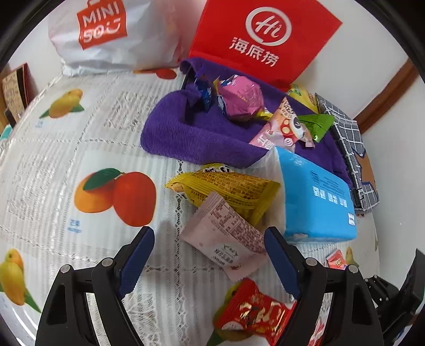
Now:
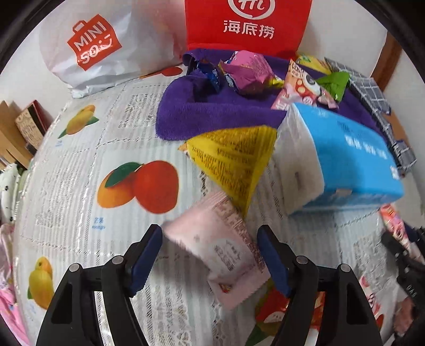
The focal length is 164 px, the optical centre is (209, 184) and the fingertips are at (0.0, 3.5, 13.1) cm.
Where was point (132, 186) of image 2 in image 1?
[112, 195]
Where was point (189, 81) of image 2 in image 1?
[183, 96]
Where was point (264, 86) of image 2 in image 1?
[252, 116]
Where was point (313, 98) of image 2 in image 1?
[294, 141]
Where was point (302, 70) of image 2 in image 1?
[292, 111]
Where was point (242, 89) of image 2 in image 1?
[231, 116]
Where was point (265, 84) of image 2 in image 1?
[253, 115]
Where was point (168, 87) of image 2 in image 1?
[163, 98]
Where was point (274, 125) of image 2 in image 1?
[252, 159]
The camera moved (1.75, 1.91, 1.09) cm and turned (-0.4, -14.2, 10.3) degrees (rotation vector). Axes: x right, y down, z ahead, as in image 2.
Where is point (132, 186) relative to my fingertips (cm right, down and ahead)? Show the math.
Same point in image 1: (112, 195)
Lens distortion: too large to triangulate
Estimated depth ≈ 13.6 cm
Right of the camera ≈ -6.9 cm
Down from the camera ≈ 0.2 cm
From the fingertips = (right, down, depth) − fingertips = (-6.9, 0.2, 13.6) − (0.0, 3.5, 13.1) = (-6.9, -3.3, 0.5) cm
Between the fingers? no
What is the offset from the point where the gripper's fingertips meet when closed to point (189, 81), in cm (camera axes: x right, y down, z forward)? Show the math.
Same point in image 1: (183, 96)
Lens distortion: too large to triangulate
Estimated depth ≈ 15.4 cm
Right of the camera ≈ -2.2 cm
Down from the camera ≈ -11.4 cm
From the fingertips = (right, down, depth) − fingertips = (-2.2, -11.4, 15.4) − (0.0, 3.5, 13.1) = (-2.2, -14.9, 2.3) cm
Between the fingers? no
